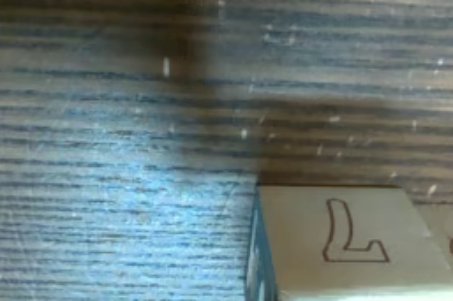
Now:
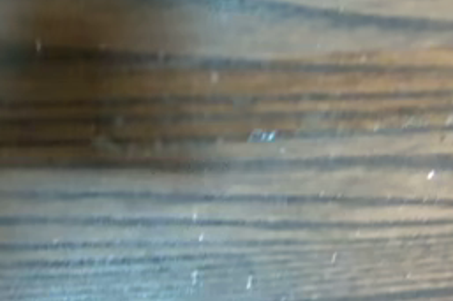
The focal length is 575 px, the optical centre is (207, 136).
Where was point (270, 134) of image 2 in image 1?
out of view
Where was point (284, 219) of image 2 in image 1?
out of view
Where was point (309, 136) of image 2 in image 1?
out of view
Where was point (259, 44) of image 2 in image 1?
out of view
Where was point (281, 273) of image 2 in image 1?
out of view
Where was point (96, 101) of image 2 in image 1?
out of view
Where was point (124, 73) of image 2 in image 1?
out of view
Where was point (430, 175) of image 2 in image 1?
out of view
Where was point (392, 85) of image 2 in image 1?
out of view
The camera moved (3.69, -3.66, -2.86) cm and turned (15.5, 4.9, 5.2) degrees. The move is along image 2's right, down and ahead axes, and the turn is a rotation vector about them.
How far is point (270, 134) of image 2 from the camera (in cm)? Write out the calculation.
Same point in image 1: out of view, so can't triangulate
Depth ~ 12.4 cm
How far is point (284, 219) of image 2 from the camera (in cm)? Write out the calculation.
Same point in image 1: out of view, so can't triangulate
Depth ~ 13.0 cm
